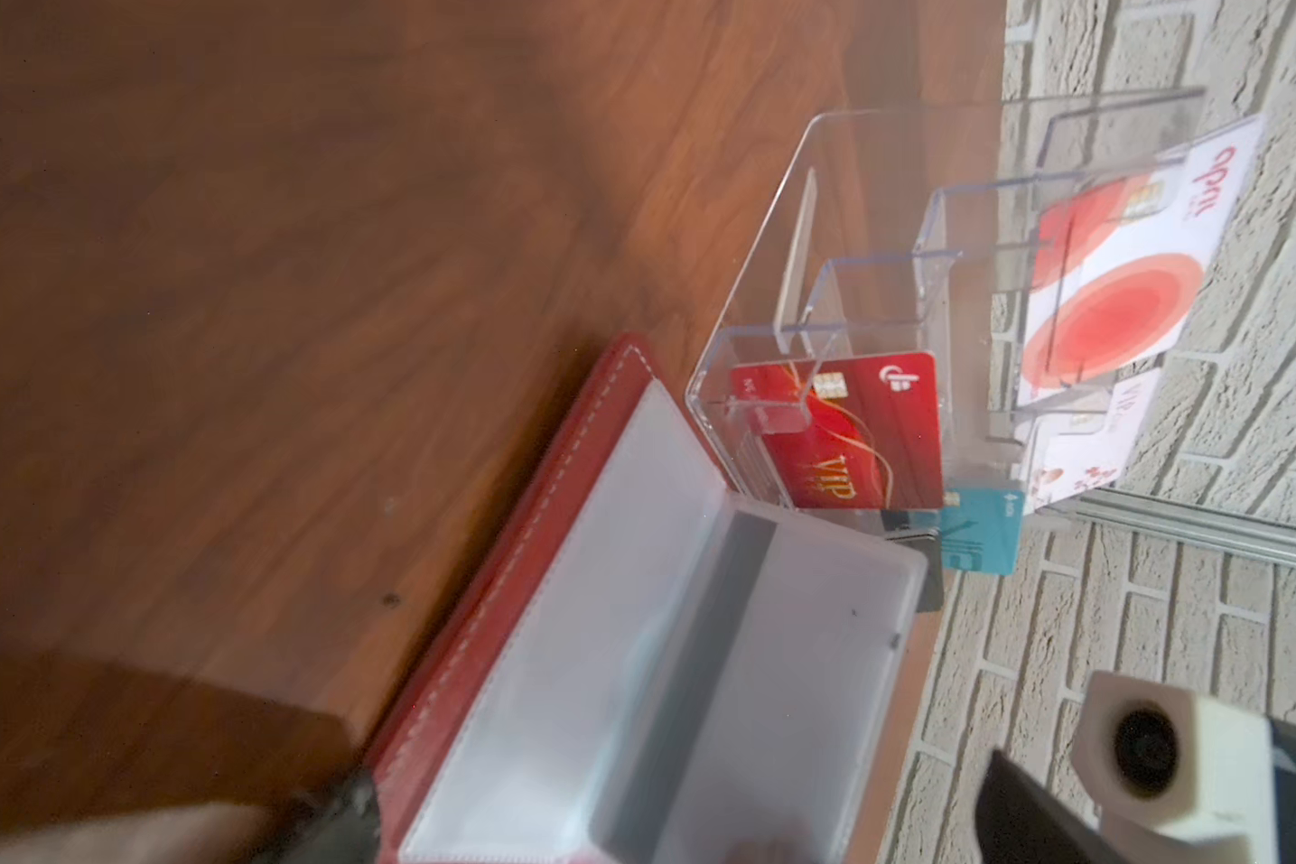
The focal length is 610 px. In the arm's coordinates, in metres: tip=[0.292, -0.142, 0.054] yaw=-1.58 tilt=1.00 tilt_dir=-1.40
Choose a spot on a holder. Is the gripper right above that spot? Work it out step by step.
Holder: at (509, 596)
Going straight down, the gripper lands at: (505, 703)
Offset right in the image: about 0.004 m
Offset up in the image: about 0.019 m
Image right, in the arm's axes = (cos(yaw), sin(yaw)) = (cos(-1.58), sin(-1.58)) = (-0.009, -1.000)
Image up, in the arm's axes = (-sin(yaw), cos(yaw)) = (1.000, -0.009)
Move = offset right * image right + offset up * image up = 0.004 * (-0.009, -1.000) + 0.019 * (1.000, -0.009) = (0.019, -0.004) m
Target = tip + move = (0.292, -0.142) + (0.019, -0.004) = (0.311, -0.146) m
Length of the move = sqrt(0.019^2 + (-0.004)^2) = 0.019 m
Lined up (within 0.02 m)? 0.019 < 0.02, so yes
